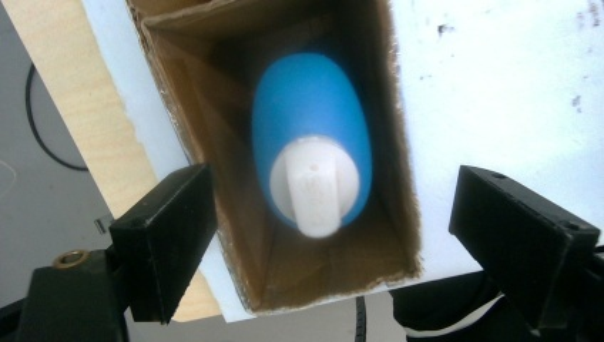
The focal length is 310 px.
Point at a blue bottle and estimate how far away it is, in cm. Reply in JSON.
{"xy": [309, 126], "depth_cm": 13.2}
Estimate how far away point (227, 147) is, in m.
0.185
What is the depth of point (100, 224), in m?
1.079
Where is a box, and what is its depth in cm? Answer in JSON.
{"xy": [214, 56], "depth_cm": 20.1}
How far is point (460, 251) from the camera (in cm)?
33.5
